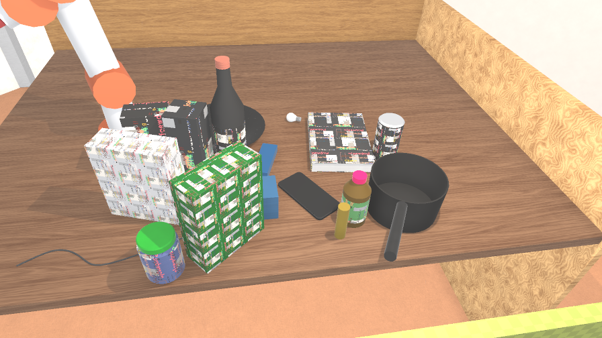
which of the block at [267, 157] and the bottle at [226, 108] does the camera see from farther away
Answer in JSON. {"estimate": "block"}
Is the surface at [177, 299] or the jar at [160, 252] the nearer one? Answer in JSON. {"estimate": "jar at [160, 252]"}
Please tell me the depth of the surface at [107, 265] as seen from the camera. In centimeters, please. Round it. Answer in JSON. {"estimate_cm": 76}
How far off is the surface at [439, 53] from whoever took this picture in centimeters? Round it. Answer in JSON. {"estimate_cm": 151}
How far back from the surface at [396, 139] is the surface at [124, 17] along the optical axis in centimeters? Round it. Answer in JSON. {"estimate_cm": 47}
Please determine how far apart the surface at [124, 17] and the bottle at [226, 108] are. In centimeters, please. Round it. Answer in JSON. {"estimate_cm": 91}
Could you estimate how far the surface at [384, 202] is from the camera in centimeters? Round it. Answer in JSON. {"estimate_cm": 83}
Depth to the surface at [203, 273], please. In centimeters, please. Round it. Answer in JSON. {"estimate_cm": 76}
